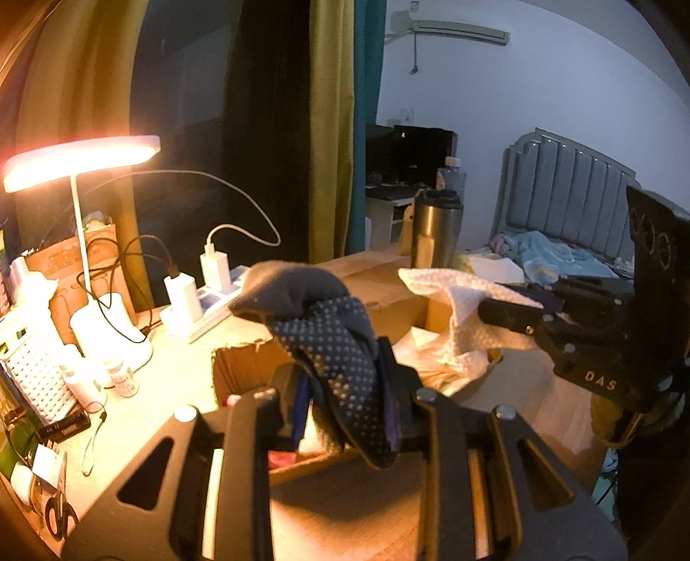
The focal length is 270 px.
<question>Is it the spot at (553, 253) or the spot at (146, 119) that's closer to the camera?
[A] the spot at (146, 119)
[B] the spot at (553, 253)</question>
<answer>A</answer>
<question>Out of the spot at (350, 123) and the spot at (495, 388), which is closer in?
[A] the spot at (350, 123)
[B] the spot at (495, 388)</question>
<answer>B</answer>
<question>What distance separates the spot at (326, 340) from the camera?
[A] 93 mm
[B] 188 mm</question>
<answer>A</answer>
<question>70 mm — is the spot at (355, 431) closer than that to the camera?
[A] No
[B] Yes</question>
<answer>A</answer>
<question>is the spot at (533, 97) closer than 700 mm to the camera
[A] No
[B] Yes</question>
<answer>A</answer>
